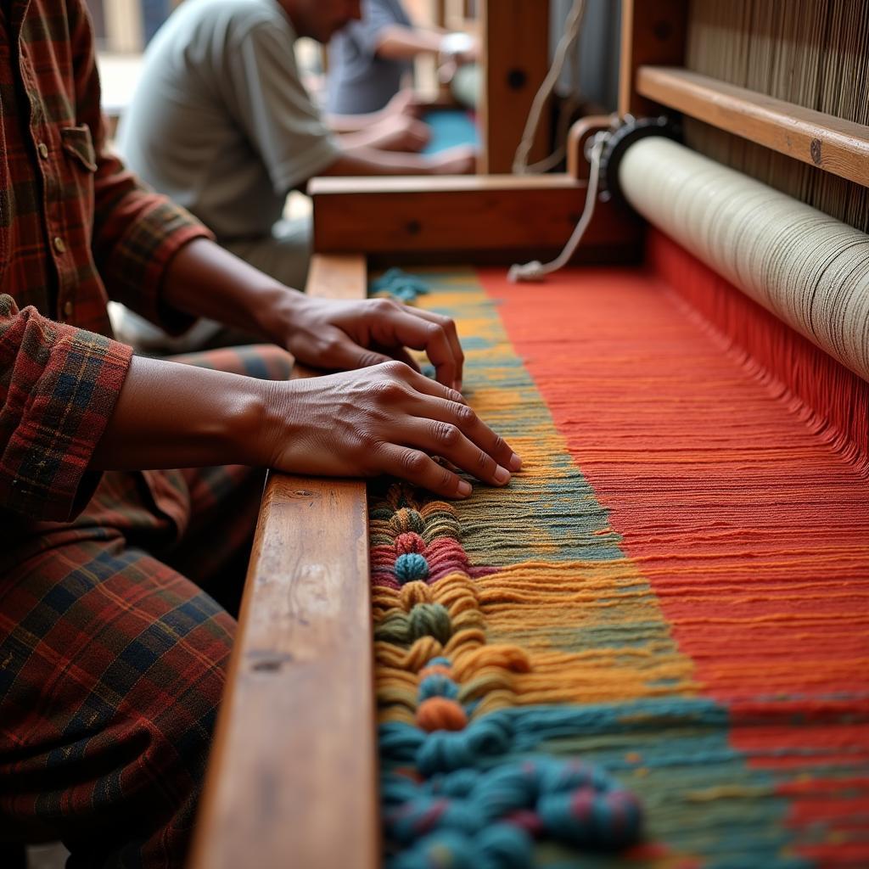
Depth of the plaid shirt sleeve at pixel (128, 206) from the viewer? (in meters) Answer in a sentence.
The plaid shirt sleeve at pixel (128, 206) sits 1.82 m from the camera.
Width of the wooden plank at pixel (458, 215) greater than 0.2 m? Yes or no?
no
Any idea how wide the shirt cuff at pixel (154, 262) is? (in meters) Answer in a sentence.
Side to side, the width of the shirt cuff at pixel (154, 262) is about 0.14 m.
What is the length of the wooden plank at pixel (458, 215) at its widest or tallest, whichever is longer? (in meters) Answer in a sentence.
The estimated length of the wooden plank at pixel (458, 215) is 0.43 m.
